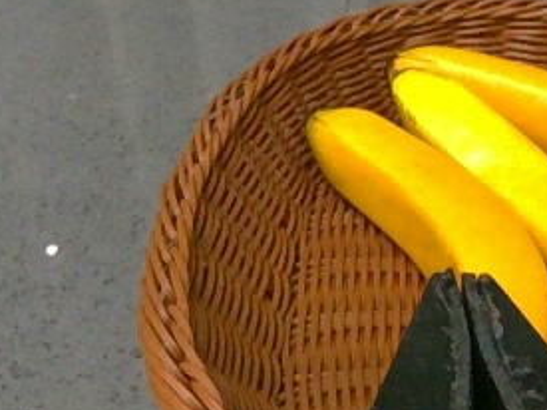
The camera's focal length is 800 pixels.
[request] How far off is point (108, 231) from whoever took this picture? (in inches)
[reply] About 15.0 inches.
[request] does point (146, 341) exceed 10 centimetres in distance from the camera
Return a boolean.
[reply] True
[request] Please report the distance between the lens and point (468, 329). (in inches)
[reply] About 3.3 inches.
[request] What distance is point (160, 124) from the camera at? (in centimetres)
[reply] About 45.5 centimetres.
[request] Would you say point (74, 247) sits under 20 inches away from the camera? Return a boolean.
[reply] True
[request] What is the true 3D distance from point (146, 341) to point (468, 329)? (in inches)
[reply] About 6.5 inches.
